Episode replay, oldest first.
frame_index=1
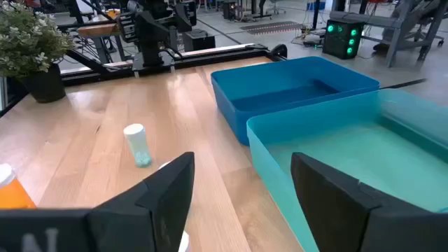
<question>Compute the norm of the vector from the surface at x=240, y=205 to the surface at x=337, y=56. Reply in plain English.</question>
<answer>I'd say 4.052 m.</answer>
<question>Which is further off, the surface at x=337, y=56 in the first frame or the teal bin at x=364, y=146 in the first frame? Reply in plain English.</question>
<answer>The surface at x=337, y=56 in the first frame, it's more distant.</answer>
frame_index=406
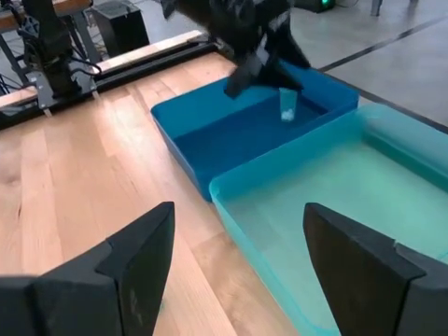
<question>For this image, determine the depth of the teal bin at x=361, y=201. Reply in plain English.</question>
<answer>Its depth is about 0.365 m.</answer>
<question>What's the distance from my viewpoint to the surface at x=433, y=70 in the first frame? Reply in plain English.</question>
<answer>The camera is 2.903 m from the surface at x=433, y=70 in the first frame.</answer>
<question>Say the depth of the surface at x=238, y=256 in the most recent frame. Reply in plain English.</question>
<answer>I'd estimate 0.336 m.</answer>
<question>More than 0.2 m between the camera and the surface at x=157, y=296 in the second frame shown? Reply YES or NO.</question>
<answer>NO</answer>
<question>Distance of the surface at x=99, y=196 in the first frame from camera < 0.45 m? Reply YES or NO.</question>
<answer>YES</answer>
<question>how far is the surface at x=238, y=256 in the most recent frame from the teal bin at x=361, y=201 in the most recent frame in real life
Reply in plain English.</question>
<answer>0.162 m or so.</answer>
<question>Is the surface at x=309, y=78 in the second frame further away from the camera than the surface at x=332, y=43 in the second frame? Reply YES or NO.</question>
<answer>NO</answer>
